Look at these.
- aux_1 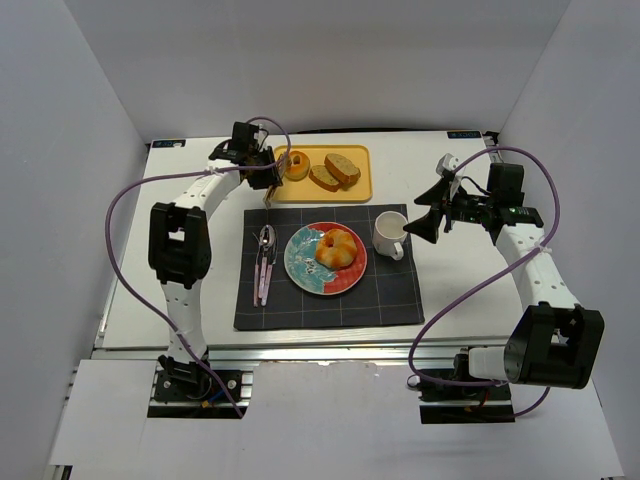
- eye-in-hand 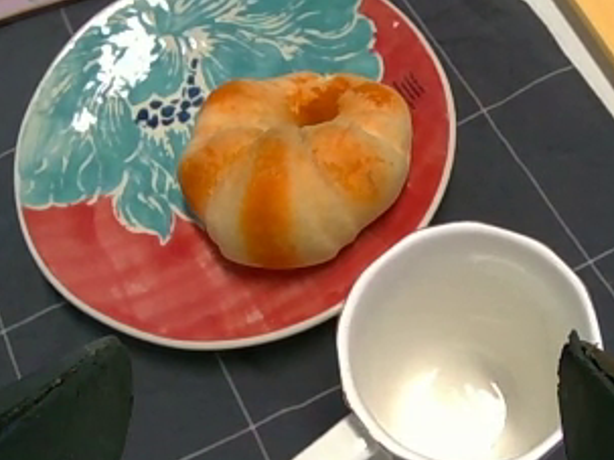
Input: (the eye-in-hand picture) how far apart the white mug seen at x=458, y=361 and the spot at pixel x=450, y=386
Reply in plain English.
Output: Estimated: 1.4 cm.
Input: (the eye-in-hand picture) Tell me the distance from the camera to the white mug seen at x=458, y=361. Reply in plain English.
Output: I'd estimate 31.7 cm.
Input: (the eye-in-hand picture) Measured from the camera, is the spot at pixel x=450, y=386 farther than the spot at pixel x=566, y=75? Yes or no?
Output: no
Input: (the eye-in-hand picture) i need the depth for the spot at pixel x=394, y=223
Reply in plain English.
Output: Close to 36.3 cm.
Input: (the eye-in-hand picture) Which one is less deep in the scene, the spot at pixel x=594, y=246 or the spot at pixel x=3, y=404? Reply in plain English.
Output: It's the spot at pixel x=3, y=404.
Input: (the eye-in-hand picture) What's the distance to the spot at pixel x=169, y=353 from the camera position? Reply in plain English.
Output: 37.3 cm, roughly.
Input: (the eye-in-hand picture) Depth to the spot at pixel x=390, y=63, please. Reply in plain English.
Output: Roughly 40.7 cm.
